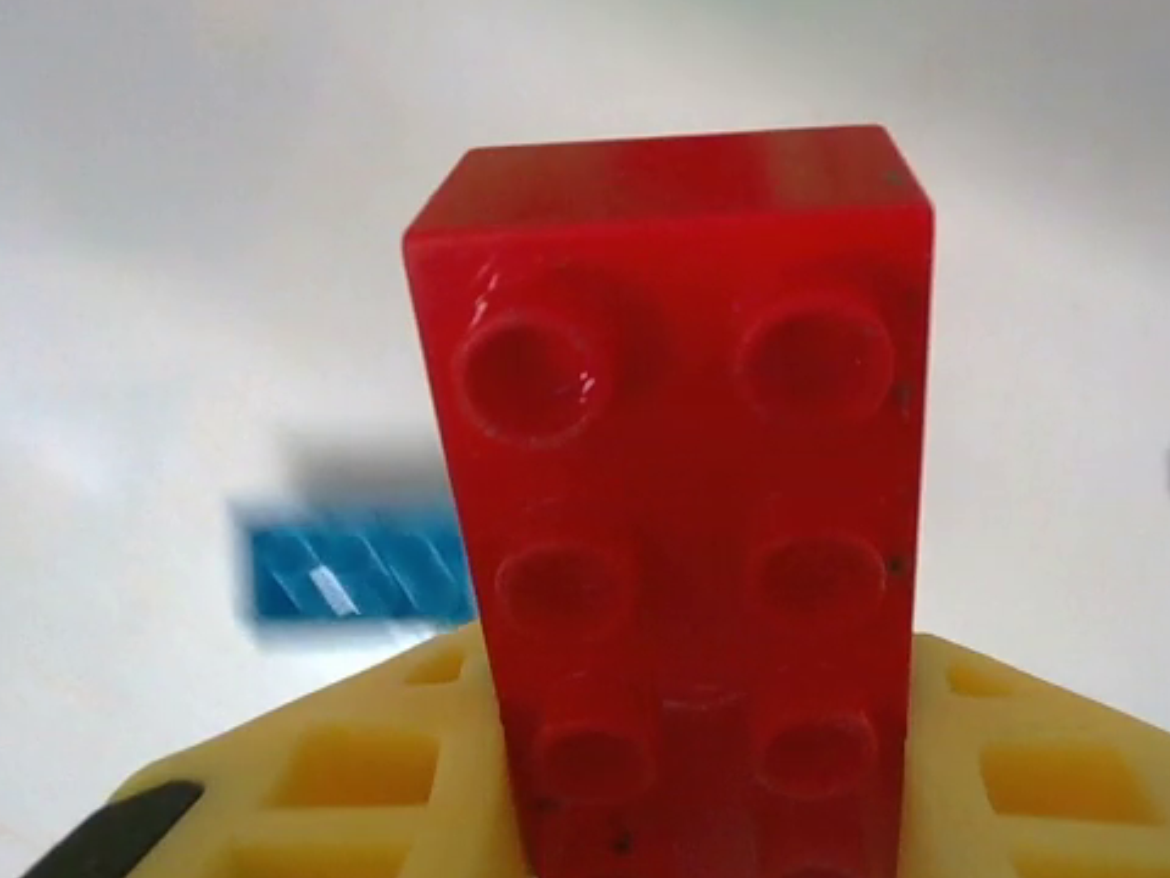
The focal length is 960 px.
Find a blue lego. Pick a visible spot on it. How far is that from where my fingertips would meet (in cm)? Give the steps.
Where the fingertips would meet: at (711, 684), depth ≈ 9.4 cm
Blue lego: at (342, 562), depth ≈ 23.6 cm
Ahead = object depth - fingertip depth = 23.6 - 9.4 = 14.2 cm
Right of the fingertips ≈ -8.9 cm
Down from the fingertips ≈ 2.1 cm
Total distance = √(ahead² + right² + down²) = √(14.2² + (-8.9)² + 2.1²) = 16.9 cm
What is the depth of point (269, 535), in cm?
23.8
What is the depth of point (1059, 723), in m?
0.072
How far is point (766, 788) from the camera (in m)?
0.076
